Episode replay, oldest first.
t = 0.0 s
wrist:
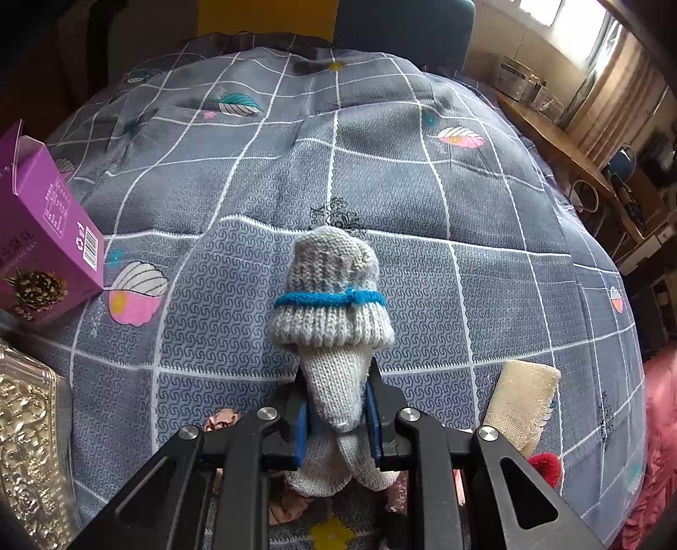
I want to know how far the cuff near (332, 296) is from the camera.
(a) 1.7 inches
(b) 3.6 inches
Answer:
(b) 3.6 inches
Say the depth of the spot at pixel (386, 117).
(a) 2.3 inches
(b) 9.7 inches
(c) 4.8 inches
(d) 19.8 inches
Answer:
(b) 9.7 inches
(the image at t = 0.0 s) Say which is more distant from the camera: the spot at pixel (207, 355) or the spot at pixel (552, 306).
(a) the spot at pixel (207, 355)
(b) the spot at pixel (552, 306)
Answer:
(b) the spot at pixel (552, 306)
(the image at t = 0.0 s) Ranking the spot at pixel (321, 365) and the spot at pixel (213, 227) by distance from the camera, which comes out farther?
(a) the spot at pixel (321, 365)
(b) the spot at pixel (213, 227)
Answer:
(b) the spot at pixel (213, 227)
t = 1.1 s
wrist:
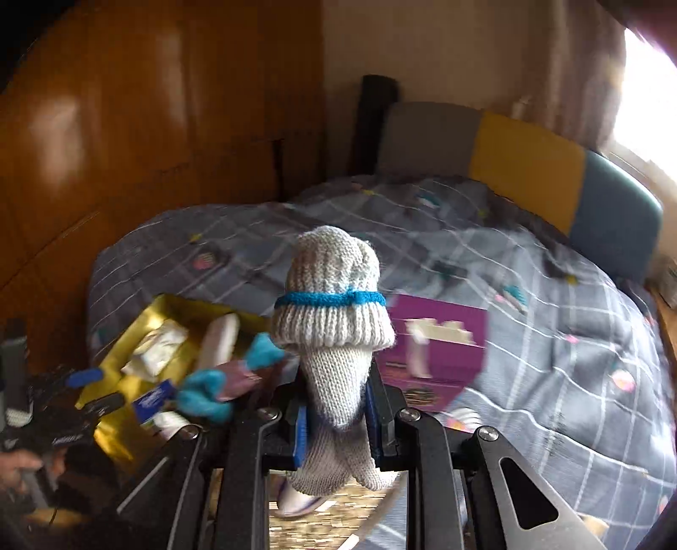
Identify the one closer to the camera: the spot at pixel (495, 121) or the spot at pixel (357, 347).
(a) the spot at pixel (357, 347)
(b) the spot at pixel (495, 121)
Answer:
(a) the spot at pixel (357, 347)
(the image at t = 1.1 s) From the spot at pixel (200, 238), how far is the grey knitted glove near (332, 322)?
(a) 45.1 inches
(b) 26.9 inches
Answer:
(b) 26.9 inches
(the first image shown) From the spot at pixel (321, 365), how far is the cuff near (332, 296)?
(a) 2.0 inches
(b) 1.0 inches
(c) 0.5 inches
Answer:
(b) 1.0 inches
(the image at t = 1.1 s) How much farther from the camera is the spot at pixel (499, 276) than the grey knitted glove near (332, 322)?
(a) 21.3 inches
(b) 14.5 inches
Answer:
(b) 14.5 inches
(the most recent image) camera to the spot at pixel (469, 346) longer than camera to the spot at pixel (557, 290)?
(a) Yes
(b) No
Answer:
(b) No
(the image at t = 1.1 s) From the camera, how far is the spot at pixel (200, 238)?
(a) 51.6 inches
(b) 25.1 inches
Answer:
(b) 25.1 inches
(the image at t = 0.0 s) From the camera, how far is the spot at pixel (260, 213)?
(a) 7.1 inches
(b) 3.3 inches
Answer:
(a) 7.1 inches
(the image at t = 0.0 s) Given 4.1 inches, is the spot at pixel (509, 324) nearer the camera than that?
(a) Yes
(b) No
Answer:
(b) No
